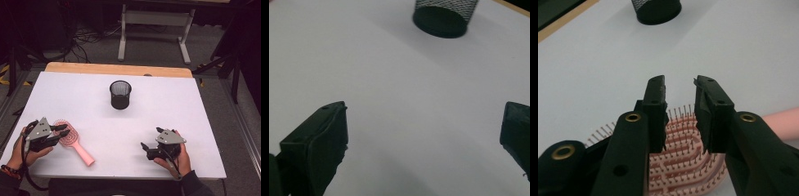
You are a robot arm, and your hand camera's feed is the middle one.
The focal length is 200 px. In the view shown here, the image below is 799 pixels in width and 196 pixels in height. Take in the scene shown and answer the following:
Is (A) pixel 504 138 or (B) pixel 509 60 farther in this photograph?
(B) pixel 509 60

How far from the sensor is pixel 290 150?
0.205 ft

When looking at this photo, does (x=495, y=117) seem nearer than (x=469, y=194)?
No

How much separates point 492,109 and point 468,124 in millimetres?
36

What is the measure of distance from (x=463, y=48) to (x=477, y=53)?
0.019 meters

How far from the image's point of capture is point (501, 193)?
13.3 centimetres

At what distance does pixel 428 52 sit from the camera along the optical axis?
9.18 inches

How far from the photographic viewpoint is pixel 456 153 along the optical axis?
14.9 cm

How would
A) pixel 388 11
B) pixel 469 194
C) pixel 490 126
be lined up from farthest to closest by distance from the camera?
pixel 388 11 > pixel 490 126 > pixel 469 194

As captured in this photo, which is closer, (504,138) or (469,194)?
(504,138)

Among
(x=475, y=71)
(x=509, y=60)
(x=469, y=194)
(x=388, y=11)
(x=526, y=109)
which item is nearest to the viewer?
(x=526, y=109)

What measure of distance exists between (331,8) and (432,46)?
152 millimetres

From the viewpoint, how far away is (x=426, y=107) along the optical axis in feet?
0.578

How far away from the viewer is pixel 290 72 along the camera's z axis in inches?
7.19

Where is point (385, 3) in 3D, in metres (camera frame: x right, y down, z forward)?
(-0.021, -0.147, 0.304)

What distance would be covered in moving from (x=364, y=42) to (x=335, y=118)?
6.50 inches

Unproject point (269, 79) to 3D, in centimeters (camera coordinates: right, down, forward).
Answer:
(-11.3, -1.6, 17.3)

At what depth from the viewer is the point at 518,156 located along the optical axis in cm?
8.0

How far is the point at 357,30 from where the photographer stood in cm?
24.5

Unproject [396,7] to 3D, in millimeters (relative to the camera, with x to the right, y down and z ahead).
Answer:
(-5, -140, 301)

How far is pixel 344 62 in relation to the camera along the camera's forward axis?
0.662 ft

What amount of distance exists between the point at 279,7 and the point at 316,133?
10.19 inches
